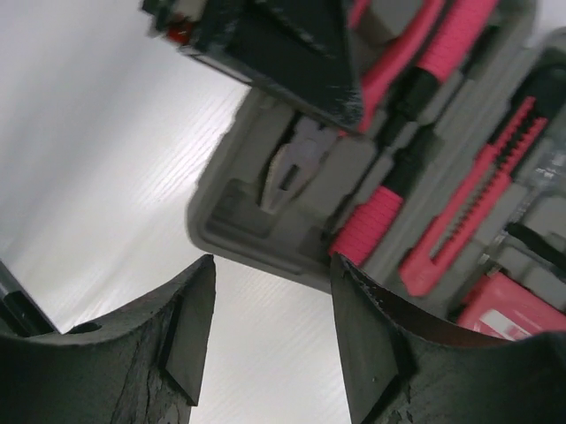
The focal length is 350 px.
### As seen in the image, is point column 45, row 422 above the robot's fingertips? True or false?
false

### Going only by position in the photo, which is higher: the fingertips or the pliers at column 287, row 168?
the pliers at column 287, row 168

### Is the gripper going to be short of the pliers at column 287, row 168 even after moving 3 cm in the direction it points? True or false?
true

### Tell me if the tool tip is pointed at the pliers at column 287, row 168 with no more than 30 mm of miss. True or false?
true

